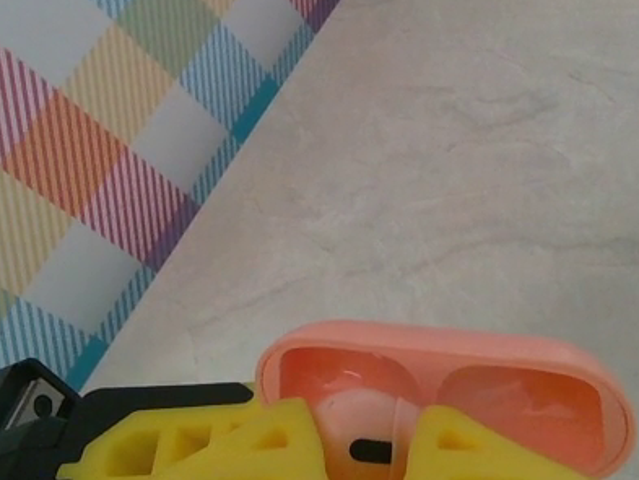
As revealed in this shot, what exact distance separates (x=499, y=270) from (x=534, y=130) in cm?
11.6

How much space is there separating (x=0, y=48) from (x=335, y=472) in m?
0.571

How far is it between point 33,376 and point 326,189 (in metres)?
0.403

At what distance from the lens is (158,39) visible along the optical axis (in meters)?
0.650

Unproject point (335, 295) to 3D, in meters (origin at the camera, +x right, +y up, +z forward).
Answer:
(0.013, -0.041, 0.483)

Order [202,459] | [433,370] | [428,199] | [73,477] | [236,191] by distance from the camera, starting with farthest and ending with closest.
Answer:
[236,191] → [428,199] → [73,477] → [433,370] → [202,459]

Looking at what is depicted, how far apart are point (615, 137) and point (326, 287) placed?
234 millimetres

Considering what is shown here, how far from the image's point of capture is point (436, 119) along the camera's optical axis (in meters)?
0.521

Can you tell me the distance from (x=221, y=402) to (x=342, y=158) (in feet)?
1.455

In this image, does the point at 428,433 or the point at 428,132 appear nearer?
the point at 428,433

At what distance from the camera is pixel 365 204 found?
51.7cm

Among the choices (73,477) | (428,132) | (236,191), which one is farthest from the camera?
(236,191)

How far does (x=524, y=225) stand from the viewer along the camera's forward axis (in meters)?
0.418

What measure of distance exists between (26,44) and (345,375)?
564 mm

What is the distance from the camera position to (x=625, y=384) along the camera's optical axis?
0.331m

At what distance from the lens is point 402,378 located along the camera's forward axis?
101mm

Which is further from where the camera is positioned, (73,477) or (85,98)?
(85,98)

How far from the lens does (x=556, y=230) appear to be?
40.2 cm

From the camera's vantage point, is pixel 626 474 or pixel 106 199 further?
pixel 106 199

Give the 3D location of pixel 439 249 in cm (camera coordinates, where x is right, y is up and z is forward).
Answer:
(8.5, -0.7, 44.9)

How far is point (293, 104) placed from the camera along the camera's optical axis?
657mm

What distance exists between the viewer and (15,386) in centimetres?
16.6

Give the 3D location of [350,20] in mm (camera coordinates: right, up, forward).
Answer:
(34, 240, 684)
